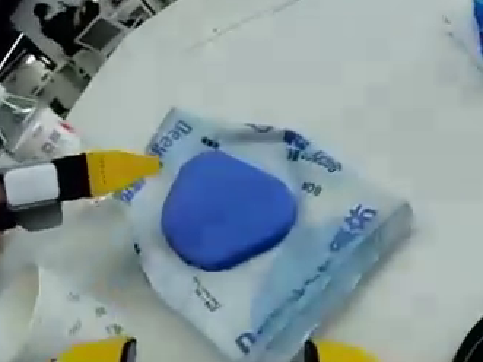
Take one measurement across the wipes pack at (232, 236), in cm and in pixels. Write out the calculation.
Physical size ~ 12.7 cm
Edges: (171, 305), (314, 145)
Size in pixels = sqrt((314 - 171)**2 + (305 - 145)**2) = 215 px
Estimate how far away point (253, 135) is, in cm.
21.5
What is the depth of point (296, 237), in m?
0.153
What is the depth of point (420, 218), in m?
0.123
